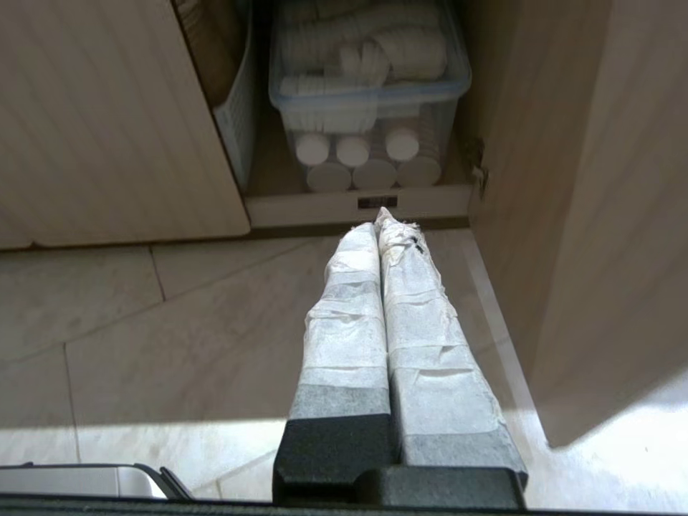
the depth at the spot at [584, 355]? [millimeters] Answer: approx. 499 millimeters
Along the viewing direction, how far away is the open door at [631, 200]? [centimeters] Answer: approx. 38.8 centimeters
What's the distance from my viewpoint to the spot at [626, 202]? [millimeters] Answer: approx. 397 millimeters
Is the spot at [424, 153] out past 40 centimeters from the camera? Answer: yep
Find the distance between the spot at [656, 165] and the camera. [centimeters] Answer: approx. 35.4 centimeters
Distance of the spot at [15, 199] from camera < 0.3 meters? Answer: nope
